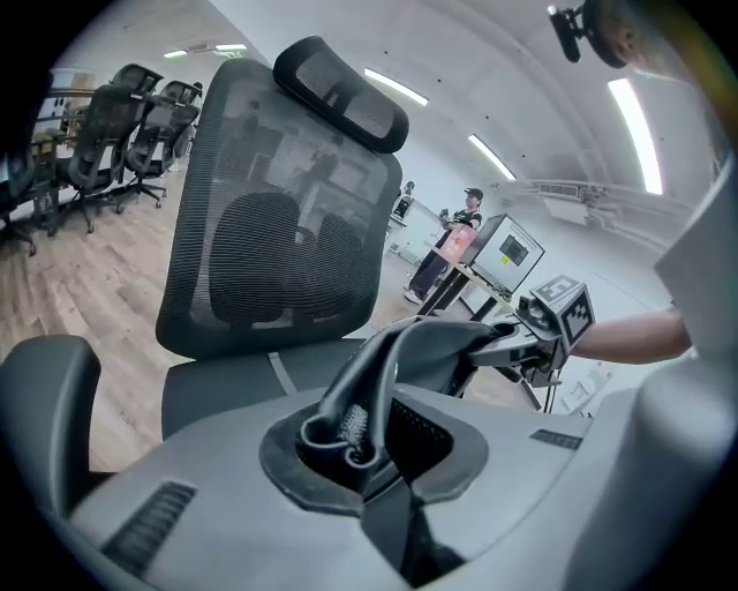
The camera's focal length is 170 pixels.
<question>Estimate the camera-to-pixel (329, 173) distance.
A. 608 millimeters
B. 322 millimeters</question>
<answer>B.</answer>
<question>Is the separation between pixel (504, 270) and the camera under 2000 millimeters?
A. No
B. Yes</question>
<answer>B.</answer>
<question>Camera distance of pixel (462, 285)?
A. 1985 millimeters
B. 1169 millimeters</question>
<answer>B.</answer>
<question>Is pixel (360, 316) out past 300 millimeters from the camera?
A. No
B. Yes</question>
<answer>B.</answer>
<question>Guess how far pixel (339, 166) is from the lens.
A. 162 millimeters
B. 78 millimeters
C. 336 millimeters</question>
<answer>C.</answer>
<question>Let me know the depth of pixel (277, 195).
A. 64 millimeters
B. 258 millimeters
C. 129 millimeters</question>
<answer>B.</answer>
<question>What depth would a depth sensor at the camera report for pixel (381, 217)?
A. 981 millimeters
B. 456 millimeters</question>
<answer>B.</answer>
